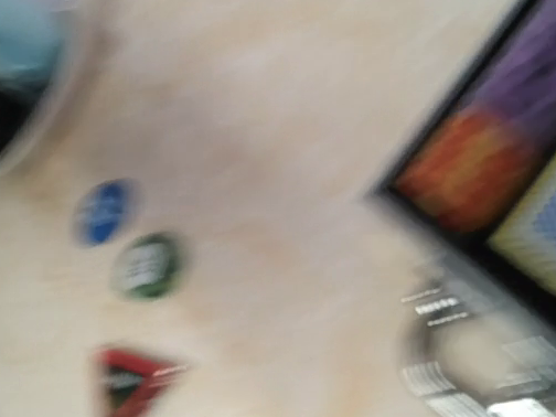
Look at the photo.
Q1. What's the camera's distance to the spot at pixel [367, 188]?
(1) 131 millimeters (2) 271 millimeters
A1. 2

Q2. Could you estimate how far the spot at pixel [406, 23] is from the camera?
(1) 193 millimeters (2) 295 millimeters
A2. 2

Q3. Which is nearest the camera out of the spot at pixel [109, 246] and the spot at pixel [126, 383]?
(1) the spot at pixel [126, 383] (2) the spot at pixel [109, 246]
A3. 1

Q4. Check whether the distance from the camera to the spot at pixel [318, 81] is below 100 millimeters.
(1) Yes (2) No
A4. 2

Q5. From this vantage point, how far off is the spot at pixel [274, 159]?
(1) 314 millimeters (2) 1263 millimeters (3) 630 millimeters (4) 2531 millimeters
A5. 1

